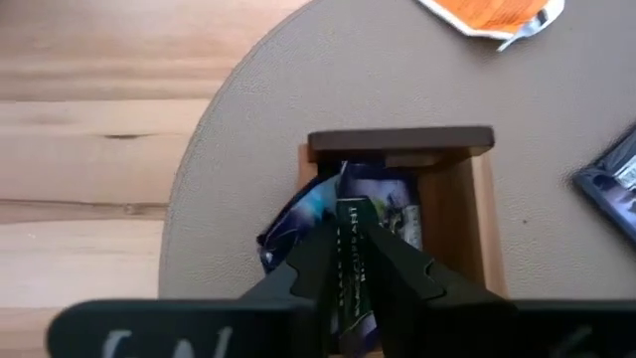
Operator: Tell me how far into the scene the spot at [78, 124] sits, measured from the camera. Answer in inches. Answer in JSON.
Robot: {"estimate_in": 7.1}
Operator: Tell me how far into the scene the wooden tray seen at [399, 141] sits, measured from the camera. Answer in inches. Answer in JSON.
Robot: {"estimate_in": 4.0}
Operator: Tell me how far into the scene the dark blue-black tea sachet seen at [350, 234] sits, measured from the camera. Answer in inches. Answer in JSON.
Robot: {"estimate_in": 4.0}
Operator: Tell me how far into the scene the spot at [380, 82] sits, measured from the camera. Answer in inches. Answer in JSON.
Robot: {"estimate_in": 7.3}
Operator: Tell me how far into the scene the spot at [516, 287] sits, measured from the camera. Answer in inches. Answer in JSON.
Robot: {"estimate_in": 6.6}
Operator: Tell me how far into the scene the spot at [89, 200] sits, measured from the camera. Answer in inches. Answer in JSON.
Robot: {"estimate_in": 6.8}
